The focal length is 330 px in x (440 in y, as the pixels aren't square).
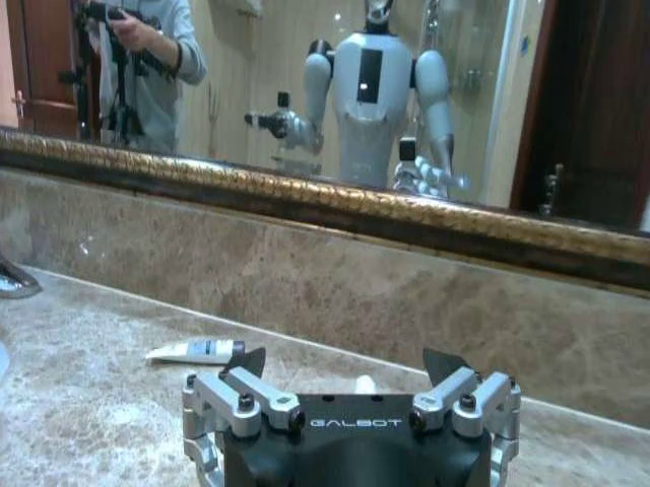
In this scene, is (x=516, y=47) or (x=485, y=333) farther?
(x=516, y=47)

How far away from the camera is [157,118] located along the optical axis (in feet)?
4.544

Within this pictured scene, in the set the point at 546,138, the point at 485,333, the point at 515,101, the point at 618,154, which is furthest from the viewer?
the point at 515,101

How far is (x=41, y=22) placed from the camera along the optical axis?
70.42 inches

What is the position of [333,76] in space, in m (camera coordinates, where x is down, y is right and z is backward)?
(-0.469, 0.022, -1.181)

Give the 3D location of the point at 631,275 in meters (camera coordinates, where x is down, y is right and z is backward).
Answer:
(0.021, 0.351, -0.379)

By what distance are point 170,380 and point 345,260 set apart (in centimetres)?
24.2

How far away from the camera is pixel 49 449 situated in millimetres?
290

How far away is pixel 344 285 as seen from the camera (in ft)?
1.505

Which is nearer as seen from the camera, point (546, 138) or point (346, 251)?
point (346, 251)

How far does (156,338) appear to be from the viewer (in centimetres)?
44.7

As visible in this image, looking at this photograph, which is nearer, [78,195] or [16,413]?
[16,413]

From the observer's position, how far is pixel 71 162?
0.507m

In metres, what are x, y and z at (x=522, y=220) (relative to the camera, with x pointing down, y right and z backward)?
(-0.027, 0.229, -0.385)

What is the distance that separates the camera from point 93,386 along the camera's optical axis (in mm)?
360

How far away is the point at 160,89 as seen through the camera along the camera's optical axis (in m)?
1.359

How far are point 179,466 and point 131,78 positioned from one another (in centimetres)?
142.7

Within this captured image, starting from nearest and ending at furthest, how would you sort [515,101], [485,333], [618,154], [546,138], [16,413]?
[16,413], [485,333], [618,154], [546,138], [515,101]

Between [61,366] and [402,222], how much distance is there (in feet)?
1.397

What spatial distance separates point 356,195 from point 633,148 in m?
0.894

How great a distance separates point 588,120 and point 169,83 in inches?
61.58

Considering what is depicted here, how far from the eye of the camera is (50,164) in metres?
0.520

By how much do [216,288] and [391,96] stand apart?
84.6cm
